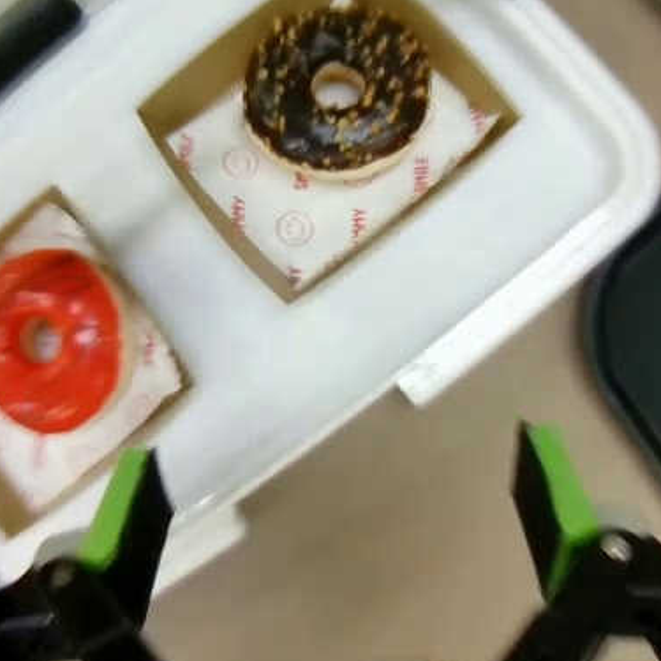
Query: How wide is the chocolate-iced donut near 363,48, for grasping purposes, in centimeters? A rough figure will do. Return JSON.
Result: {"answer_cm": 9}
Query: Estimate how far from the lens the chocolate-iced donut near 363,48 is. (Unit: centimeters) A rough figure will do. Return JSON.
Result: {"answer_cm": 29}
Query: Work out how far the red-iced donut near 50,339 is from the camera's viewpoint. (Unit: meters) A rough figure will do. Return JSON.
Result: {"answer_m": 0.30}
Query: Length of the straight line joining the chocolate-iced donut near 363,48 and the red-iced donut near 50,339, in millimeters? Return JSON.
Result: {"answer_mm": 210}
